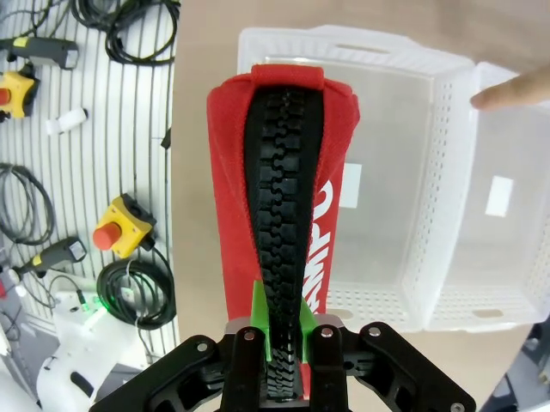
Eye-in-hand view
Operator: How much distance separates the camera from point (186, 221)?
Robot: around 0.366 m
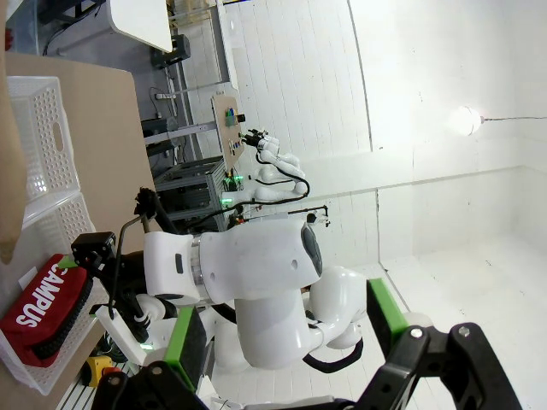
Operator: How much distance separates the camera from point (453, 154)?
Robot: around 3.918 m
